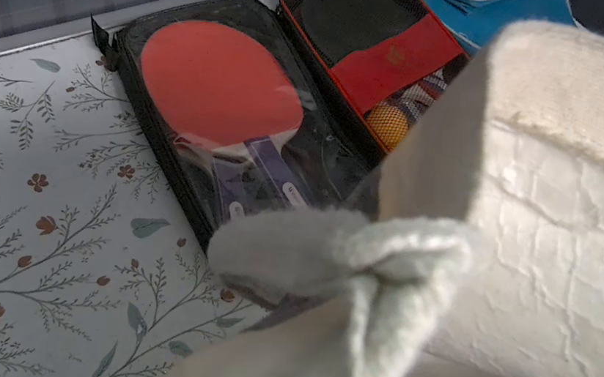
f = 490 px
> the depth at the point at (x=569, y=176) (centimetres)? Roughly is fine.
15 centimetres
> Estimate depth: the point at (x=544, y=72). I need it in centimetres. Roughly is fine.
14 centimetres
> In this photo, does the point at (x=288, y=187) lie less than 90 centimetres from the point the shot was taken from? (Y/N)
Y
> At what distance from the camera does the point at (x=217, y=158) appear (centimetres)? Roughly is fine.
41 centimetres
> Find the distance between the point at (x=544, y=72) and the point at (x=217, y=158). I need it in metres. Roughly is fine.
0.31 metres
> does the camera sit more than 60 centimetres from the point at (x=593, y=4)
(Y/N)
Y
